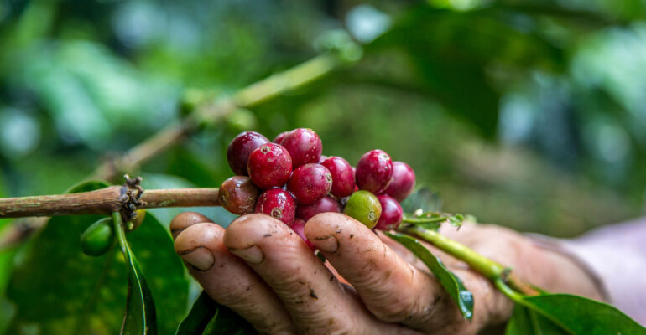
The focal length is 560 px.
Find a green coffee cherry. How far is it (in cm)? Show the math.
Pixel: (364, 208)
Edge pixels: (350, 196), (378, 220)
Span in the image = √((378 - 350)² + (220 - 196)²) = 37 px
Physical span ≈ 1.3 cm
Depth = focal length × physical span / span in the image = 560 × 1.3 / 37 = 19.7 cm
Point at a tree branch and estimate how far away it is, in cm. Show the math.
Pixel: (217, 113)
Edge pixels: (91, 176), (336, 55)
Span in the image = √((336 - 91)² + (176 - 55)²) = 273 px
Physical span ≈ 16.0 cm
Depth = focal length × physical span / span in the image = 560 × 16.0 / 273 = 32.8 cm
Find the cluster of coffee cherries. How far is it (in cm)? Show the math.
Pixel: (313, 182)
Edge pixels: (229, 165), (408, 193)
Span in the image = √((408 - 229)² + (193 - 165)²) = 181 px
Physical span ≈ 6.2 cm
Depth = focal length × physical span / span in the image = 560 × 6.2 / 181 = 19.2 cm
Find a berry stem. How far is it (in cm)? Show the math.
Pixel: (471, 259)
Edge pixels: (401, 225), (537, 292)
Span in the image = √((537 - 401)² + (292 - 225)²) = 152 px
Physical span ≈ 6.2 cm
Depth = focal length × physical span / span in the image = 560 × 6.2 / 152 = 22.8 cm
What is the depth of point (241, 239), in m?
0.170
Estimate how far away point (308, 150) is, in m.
0.195
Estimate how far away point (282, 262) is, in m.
0.175
